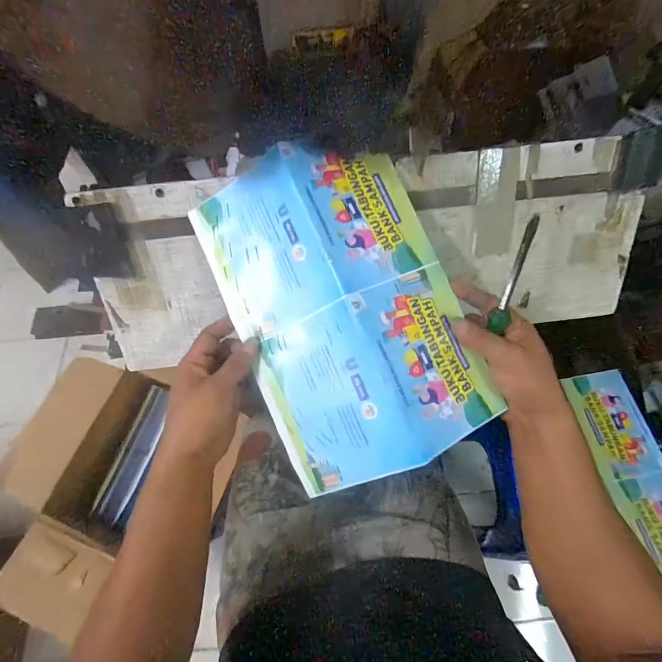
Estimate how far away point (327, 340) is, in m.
0.303
